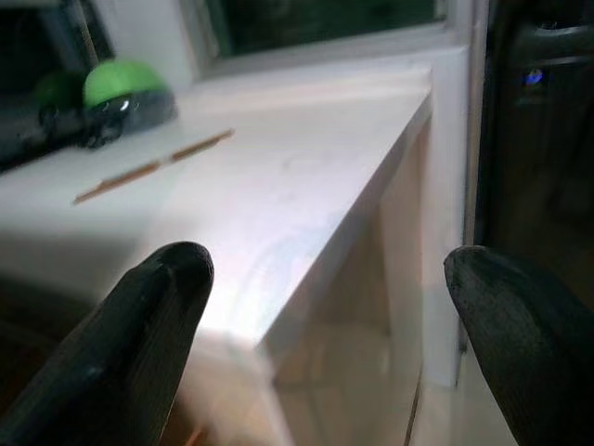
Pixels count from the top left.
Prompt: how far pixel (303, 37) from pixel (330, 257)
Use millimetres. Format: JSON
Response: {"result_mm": 604}

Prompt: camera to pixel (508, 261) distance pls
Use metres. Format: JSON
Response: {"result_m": 0.083}

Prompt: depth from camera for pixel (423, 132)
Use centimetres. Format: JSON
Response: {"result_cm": 61.7}

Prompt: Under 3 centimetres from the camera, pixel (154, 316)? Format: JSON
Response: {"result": false}

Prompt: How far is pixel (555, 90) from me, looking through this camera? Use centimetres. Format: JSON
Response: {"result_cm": 64.0}

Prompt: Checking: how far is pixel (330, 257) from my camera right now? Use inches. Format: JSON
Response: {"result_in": 11.2}

